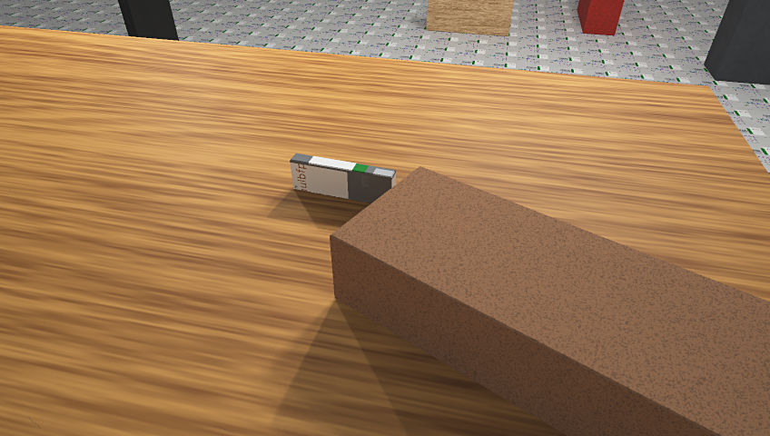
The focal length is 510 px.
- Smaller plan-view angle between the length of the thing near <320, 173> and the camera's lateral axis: 17°
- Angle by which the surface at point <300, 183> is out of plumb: 0°
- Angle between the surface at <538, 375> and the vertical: 0°
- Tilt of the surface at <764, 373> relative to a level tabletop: 0°
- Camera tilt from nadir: 52°
